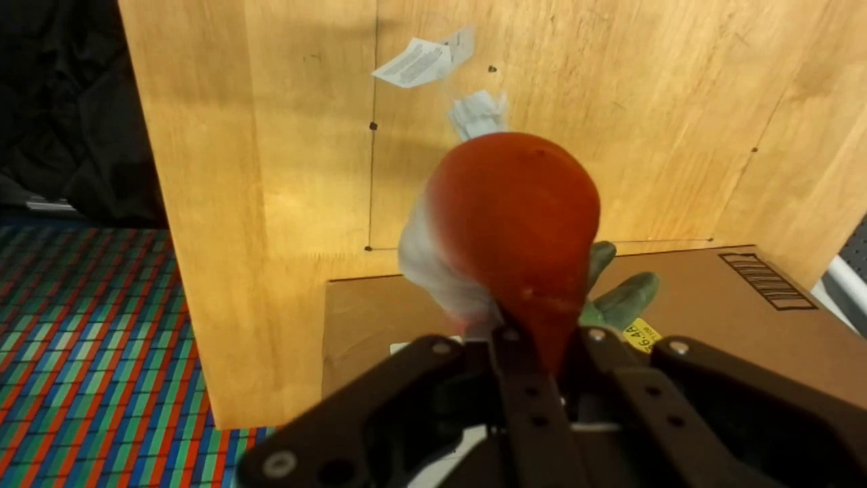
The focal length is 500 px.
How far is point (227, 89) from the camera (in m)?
0.313
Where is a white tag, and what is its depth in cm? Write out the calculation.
Location: (420, 66)
Opposite edges: (396, 85), (443, 45)
Apparent span = sqrt((443 - 396)^2 + (85 - 45)^2) = 62 px
Physical span: about 3.9 cm
Depth = focal length * physical span / apparent span = 500 * 3.9 / 62 = 31.5 cm
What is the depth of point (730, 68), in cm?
35.7
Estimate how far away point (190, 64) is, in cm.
30.1
